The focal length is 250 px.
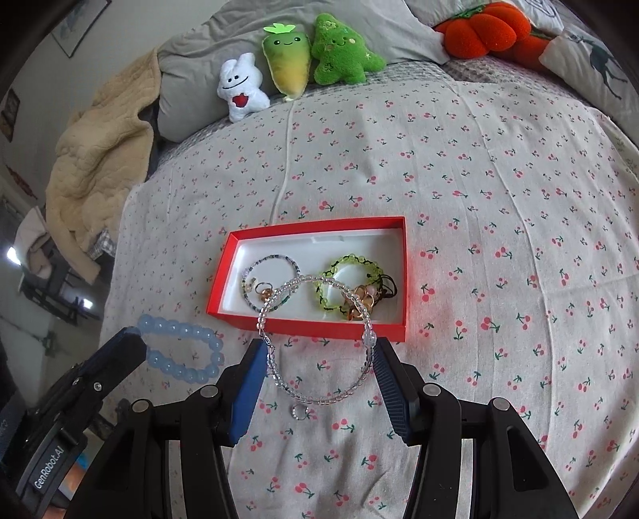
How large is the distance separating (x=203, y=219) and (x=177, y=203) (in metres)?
0.137

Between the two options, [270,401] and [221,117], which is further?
[221,117]

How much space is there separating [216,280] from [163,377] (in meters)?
0.171

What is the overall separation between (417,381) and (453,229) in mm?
193

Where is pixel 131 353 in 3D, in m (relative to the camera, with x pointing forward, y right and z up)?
(0.099, -0.102, -0.039)

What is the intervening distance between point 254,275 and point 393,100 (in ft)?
1.100

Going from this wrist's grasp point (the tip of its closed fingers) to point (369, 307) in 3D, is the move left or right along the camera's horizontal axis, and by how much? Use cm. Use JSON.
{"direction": "right", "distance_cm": 3.5}

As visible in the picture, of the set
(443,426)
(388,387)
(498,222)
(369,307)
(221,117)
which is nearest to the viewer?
(443,426)

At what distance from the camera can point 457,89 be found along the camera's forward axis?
0.275m

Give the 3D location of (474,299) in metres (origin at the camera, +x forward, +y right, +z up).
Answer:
(0.188, 0.137, -0.017)

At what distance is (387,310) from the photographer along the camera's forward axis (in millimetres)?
177

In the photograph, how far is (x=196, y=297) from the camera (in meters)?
0.294

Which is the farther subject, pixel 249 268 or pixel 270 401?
pixel 249 268

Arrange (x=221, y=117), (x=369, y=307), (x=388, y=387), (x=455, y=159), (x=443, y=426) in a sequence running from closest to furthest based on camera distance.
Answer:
(x=443, y=426)
(x=388, y=387)
(x=369, y=307)
(x=455, y=159)
(x=221, y=117)

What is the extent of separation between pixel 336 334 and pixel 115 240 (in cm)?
77.8

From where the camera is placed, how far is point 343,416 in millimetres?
185

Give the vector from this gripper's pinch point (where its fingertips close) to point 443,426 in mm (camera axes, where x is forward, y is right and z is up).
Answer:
(-74, 35, -6)

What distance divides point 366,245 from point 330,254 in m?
0.033

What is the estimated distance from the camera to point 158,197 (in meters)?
0.460

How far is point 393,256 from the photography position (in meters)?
0.193

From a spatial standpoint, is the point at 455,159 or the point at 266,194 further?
the point at 266,194

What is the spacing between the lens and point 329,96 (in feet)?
1.170

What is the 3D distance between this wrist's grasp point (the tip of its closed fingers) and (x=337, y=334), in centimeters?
7.5

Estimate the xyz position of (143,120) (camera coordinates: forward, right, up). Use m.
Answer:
(0.521, -0.585, 0.529)

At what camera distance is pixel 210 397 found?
0.231ft

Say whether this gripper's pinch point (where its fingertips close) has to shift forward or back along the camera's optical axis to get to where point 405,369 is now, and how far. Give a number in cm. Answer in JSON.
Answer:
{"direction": "back", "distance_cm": 4.4}

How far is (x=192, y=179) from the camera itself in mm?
414
